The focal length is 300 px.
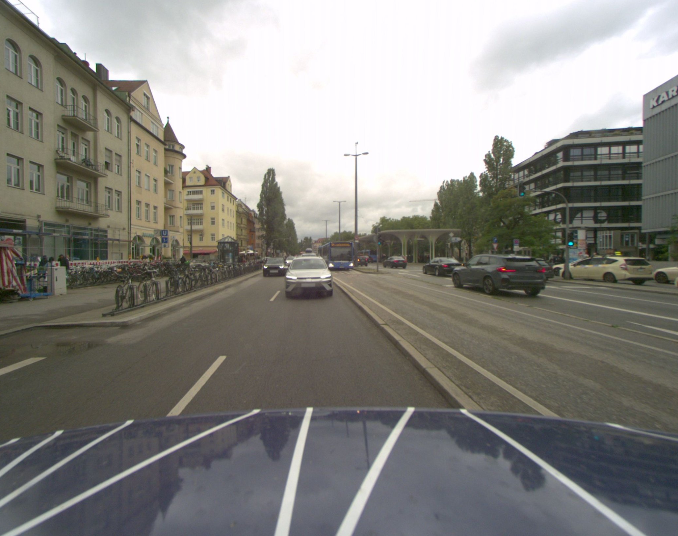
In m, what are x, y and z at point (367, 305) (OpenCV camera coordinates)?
(0.84, 1.16, 9.60)

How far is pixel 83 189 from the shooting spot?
2505 cm

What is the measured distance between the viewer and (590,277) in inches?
785

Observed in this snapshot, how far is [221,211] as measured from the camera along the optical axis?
6649cm

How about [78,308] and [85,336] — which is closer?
[85,336]

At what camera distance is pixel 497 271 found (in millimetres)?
11982

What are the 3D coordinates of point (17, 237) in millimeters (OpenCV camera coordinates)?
(-22245, -2079, 18511)

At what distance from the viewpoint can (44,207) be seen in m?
20.6

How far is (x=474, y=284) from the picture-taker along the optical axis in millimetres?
13420

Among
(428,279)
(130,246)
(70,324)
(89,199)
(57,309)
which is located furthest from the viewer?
(130,246)

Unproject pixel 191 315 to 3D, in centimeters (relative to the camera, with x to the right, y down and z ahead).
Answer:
(-442, 140, 854)

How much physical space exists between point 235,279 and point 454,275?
50.4 feet

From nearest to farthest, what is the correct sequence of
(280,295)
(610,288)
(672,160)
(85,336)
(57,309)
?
1. (85,336)
2. (57,309)
3. (280,295)
4. (610,288)
5. (672,160)

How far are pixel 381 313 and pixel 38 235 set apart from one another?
2513 centimetres

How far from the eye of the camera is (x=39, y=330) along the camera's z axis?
6.45 m

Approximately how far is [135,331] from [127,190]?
32.2m

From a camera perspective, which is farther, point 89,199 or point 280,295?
point 89,199

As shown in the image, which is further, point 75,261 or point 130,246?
point 130,246

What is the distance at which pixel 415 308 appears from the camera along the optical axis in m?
8.98

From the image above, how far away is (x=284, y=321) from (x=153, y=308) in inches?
187

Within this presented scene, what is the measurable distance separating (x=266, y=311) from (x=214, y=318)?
157 centimetres

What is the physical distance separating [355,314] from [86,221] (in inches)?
1145

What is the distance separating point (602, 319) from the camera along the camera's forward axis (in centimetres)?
881
